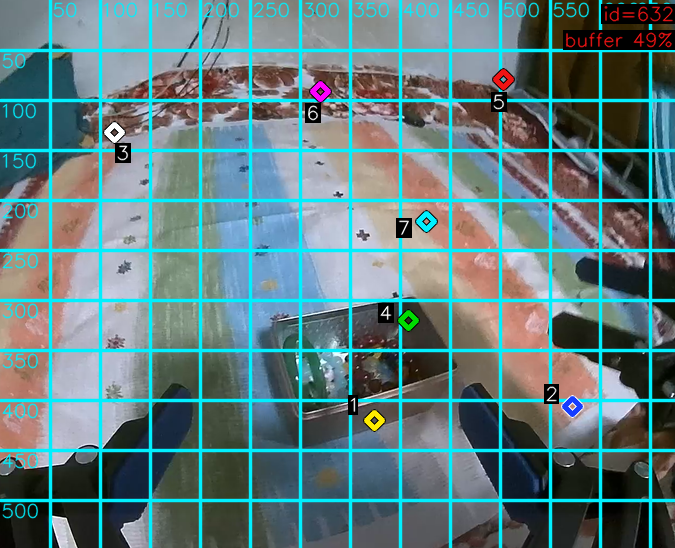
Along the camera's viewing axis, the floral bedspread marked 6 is 89.2cm out.
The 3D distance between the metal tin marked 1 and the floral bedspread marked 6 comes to 92.5cm.
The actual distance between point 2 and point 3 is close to 107.8cm.
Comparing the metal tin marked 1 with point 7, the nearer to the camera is the metal tin marked 1.
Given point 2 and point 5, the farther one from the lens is point 5.
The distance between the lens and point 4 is 32.6cm.
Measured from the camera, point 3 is 66.4cm away.
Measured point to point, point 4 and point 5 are 137.8cm apart.
